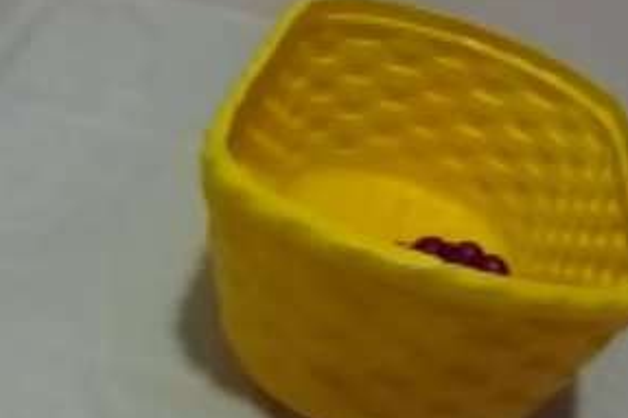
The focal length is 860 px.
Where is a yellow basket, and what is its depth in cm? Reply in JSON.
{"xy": [403, 128], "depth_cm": 46.3}
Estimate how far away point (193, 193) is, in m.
0.435
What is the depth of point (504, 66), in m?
0.435
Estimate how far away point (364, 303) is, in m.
0.281
